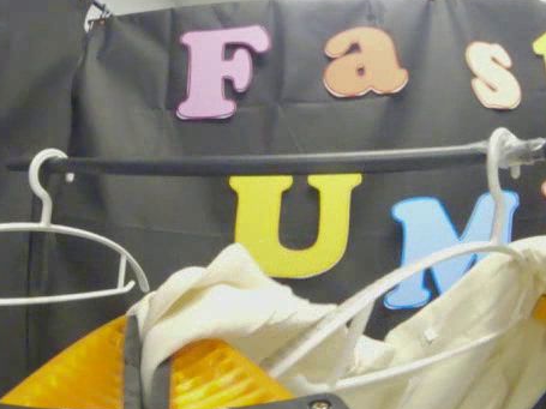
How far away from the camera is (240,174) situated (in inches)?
13.27

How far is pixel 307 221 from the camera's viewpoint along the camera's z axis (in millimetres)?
967

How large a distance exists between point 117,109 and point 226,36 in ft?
1.47

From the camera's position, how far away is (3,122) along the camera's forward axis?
2.654 ft

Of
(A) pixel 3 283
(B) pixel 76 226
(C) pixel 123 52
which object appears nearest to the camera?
(A) pixel 3 283

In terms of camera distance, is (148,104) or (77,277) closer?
(77,277)

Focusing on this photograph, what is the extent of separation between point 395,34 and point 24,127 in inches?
46.36

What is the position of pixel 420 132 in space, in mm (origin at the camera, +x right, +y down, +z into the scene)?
(420, -194, 999)

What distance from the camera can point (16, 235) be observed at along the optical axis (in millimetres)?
843

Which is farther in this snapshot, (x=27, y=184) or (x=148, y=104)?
(x=148, y=104)

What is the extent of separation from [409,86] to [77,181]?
1.01m

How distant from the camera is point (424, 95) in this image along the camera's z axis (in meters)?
1.02

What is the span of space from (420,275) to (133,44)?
3.932 ft

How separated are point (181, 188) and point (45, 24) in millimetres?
795

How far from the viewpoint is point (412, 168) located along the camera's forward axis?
0.30m

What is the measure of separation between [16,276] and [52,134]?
50.0 centimetres

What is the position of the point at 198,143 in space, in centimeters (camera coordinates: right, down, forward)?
(-20.9, -19.6, 105.6)

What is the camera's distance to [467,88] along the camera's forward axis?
993 millimetres

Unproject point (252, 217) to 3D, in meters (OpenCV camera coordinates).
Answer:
(-0.050, 0.038, 0.973)

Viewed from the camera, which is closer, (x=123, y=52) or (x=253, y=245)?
(x=253, y=245)

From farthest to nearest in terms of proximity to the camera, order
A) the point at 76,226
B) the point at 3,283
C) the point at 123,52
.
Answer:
the point at 123,52 > the point at 76,226 > the point at 3,283

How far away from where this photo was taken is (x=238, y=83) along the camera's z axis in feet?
3.54

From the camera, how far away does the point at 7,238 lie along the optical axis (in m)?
0.81
